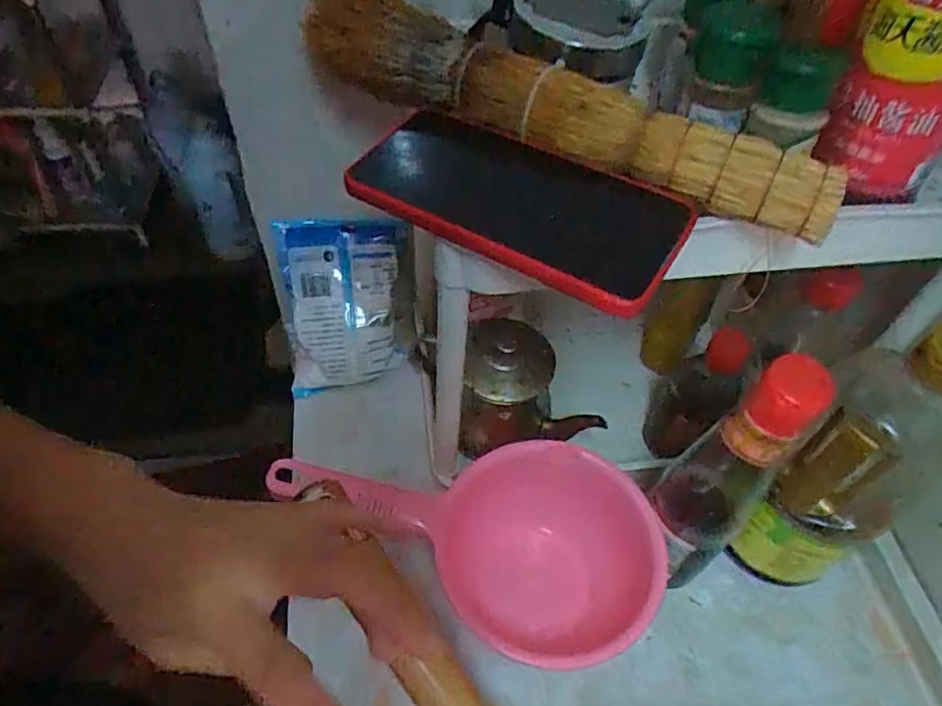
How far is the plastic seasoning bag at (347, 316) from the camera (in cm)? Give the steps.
Opposite edges: (339, 220), (339, 386)
Real span ≈ 15.4 cm
Span in the image = 386 − 220 = 166 px
Focal length ≈ 630 px
Depth = focal length × real span / span in the image = 630 × 15.4 / 166 = 58.4 cm
